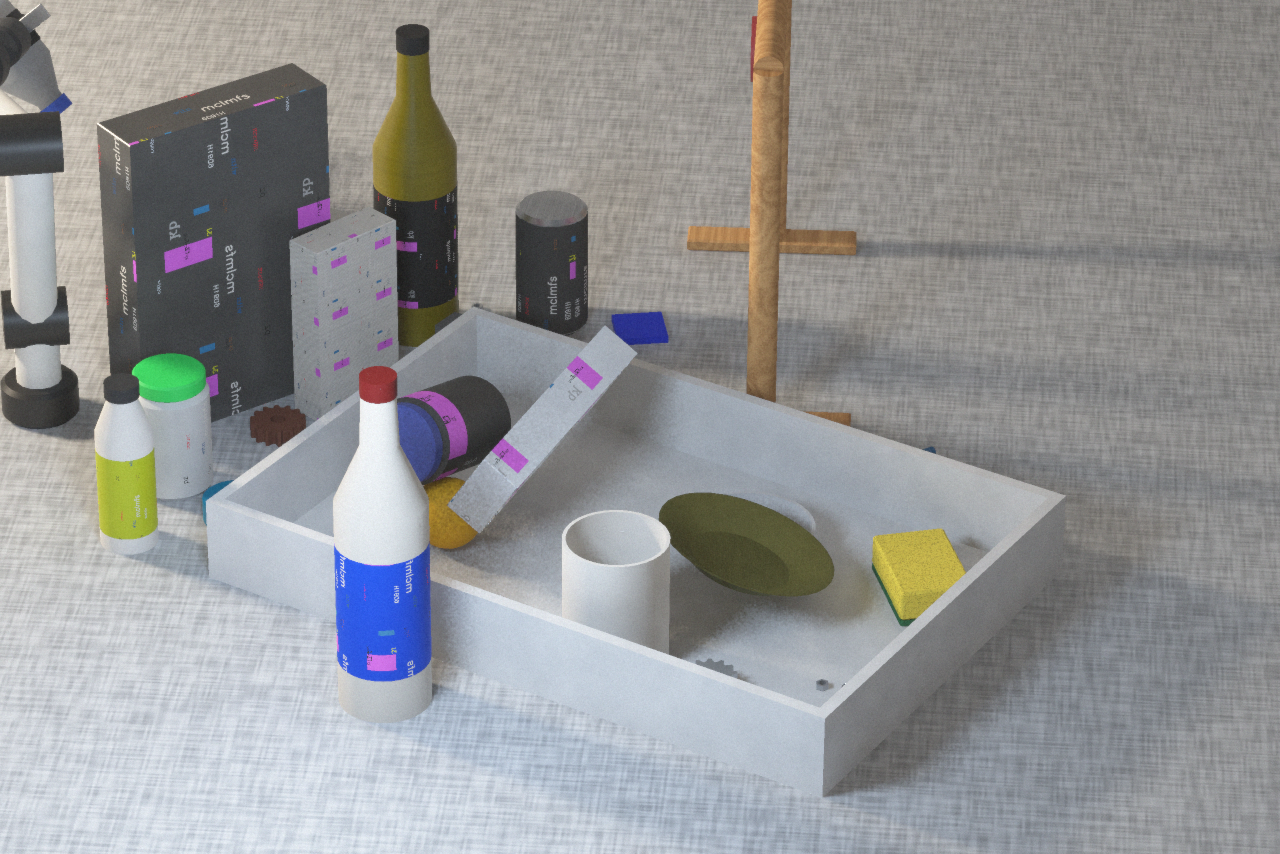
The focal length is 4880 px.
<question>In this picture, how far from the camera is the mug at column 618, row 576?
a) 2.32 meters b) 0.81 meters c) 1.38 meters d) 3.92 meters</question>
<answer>d</answer>
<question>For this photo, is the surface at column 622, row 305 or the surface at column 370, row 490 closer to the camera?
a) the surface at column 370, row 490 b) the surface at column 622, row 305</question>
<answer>a</answer>
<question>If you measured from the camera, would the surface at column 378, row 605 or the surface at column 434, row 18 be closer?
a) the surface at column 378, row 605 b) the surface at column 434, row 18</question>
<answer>a</answer>
